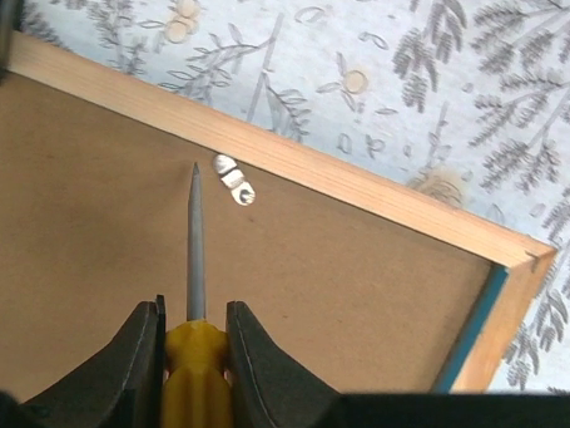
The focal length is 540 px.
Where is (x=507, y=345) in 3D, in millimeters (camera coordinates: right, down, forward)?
(94, 57, 245)

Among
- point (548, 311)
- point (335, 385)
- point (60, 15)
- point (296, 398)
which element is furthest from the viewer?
point (548, 311)

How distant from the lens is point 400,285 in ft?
0.796

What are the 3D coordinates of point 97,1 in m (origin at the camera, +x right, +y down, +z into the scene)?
(-0.076, -0.086, 0.213)

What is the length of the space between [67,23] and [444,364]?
220 millimetres

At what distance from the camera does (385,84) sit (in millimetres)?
239

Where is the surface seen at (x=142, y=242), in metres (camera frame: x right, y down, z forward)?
(-0.060, 0.012, 0.219)

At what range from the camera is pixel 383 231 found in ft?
0.777

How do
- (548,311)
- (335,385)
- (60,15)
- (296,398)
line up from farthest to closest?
(548,311), (335,385), (60,15), (296,398)

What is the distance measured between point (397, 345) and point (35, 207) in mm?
168

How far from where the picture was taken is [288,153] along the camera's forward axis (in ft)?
0.684

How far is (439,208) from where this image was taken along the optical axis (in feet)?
0.734

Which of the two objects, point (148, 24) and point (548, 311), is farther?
point (548, 311)

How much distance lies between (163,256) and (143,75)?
0.248ft

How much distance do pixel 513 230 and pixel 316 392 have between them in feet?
0.593

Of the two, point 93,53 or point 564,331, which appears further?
point 564,331

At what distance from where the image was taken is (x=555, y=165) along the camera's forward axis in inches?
10.13

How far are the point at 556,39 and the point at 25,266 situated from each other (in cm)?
24.4

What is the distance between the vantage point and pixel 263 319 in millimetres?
234

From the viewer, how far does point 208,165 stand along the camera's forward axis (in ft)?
0.720

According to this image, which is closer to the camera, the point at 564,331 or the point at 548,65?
the point at 548,65

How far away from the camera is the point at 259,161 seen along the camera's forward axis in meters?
0.209

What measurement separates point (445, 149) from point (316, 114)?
59 mm
